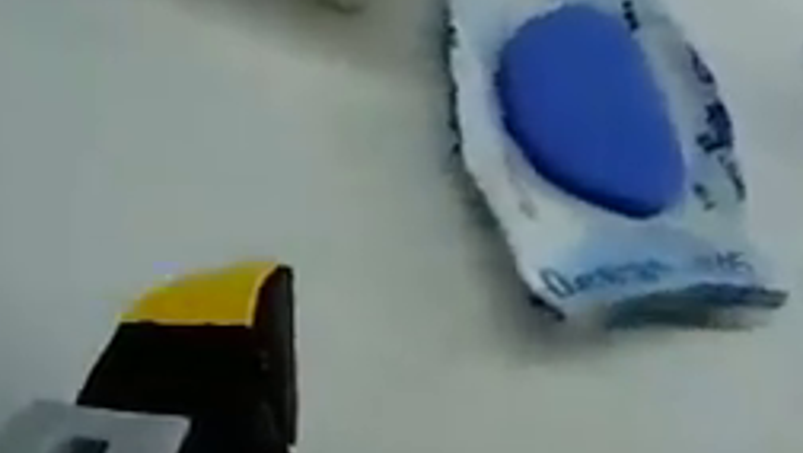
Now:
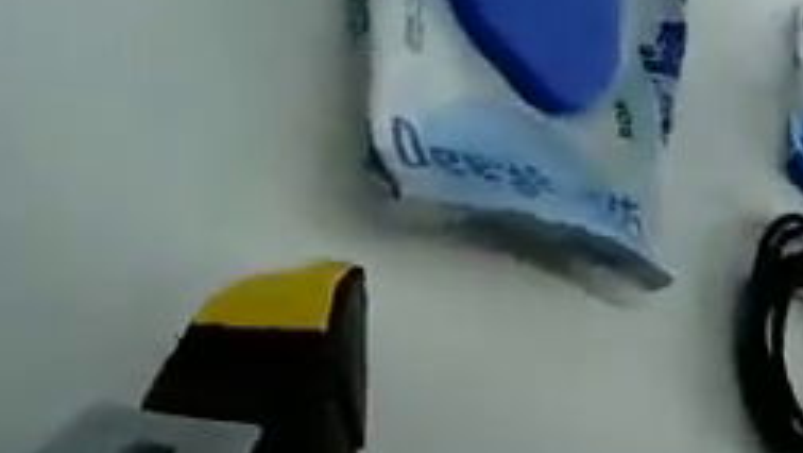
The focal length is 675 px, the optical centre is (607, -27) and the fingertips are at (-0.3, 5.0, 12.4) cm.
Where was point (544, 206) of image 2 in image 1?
[669, 282]
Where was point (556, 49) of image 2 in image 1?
[633, 170]
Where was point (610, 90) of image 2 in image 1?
[686, 180]
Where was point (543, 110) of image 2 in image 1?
[642, 217]
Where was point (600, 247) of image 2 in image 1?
[722, 294]
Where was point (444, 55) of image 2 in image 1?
[556, 213]
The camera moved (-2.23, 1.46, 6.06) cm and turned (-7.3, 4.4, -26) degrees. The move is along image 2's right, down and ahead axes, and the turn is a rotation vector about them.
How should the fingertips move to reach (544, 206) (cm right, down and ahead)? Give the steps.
Match in image 1: (669, 282)
Lens distortion: too large to triangulate
Depth ≈ 16.3 cm
Right of the camera ≈ -1.6 cm
Down from the camera ≈ 5.9 cm
From the fingertips = (right, down, depth) - fingertips = (-1.6, 5.9, 16.3) - (-0.3, 5.0, 12.4) = (-1.3, 0.9, 3.9) cm
Would closing now pinch that exact spot? no
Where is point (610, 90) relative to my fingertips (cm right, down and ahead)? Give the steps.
Match in image 1: (686, 180)
Lens distortion: small
Corrected for the turn = (686, 180) rotated by (7.3, -4.4, 26) degrees = (557, 93)
Parallax in x = 557 - 610 = -53 px
Pixels from centre = 557 - 607 = -50 px
Depth = (focal length · move right - pixels from centre · move ahead) / parallax = (675 · (-2.23) - (-50) · 6.06) / (-53) = (-1505.25 - (-303)) / (-53) = -1202.25 / (-53) = 22.7 cm
Right of the camera = (x - centre x) · depth / focal length = (610 - 607) · 22.7 / 675 = 0.1 cm
Down from the camera = (y - centre y) · depth / focal length = (90 - (-27)) · 22.7 / 675 = 3.9 cm
From the fingertips = (right, down, depth) - fingertips = (0.1, 3.9, 22.7) - (-0.3, 5.0, 12.4) = (0.4, -1.1, 10.3) cm
Would closing now pinch that exact spot? no
